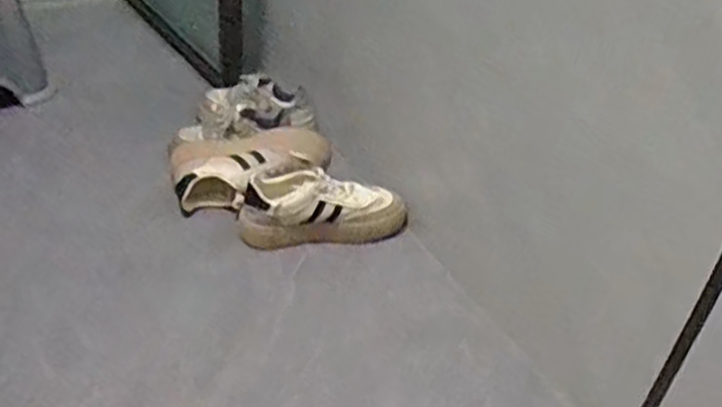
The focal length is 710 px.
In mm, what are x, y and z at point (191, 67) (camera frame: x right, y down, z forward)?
(-357, -287, 1503)

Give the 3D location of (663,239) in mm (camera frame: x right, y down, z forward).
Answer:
(311, 37, 735)

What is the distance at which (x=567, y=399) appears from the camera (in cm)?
82.6

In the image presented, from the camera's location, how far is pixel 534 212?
887 millimetres

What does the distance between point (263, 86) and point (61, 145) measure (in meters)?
0.474

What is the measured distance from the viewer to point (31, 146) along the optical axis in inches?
53.68

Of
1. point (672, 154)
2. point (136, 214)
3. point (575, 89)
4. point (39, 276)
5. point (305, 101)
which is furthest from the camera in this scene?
point (305, 101)

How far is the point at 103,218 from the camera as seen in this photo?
3.490ft

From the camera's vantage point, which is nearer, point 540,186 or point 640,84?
point 640,84

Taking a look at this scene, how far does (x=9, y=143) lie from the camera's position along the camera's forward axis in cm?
132.5

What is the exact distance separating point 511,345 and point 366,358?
0.187 m

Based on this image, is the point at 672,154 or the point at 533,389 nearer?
the point at 672,154

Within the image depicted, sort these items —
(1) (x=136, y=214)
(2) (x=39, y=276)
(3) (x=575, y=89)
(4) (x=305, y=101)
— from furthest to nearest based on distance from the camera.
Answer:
(4) (x=305, y=101) > (1) (x=136, y=214) > (2) (x=39, y=276) > (3) (x=575, y=89)

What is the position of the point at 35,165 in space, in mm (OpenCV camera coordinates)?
(-635, -75, 1383)

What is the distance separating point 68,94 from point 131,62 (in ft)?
0.466

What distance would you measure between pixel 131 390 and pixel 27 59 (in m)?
0.751

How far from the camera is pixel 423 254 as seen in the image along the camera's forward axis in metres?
1.055

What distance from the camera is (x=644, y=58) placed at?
2.308 feet

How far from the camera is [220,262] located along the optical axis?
3.310 ft

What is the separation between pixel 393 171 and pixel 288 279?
0.885ft

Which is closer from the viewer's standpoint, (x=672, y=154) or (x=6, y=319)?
(x=672, y=154)

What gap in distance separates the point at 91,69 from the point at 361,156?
59.0 centimetres

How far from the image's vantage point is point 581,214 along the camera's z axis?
81.4 cm
